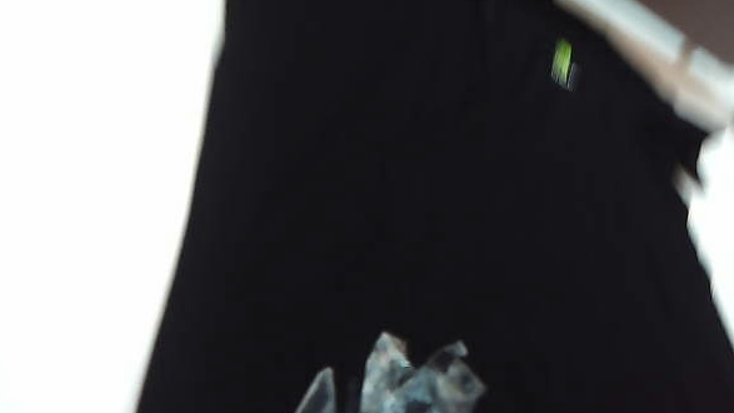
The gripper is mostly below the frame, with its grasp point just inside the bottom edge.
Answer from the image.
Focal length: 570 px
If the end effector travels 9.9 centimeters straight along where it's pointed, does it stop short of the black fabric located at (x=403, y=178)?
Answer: Yes.
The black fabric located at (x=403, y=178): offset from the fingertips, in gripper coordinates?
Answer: Right: 1.2 centimeters, then down: 9.7 centimeters, then forward: 24.7 centimeters.
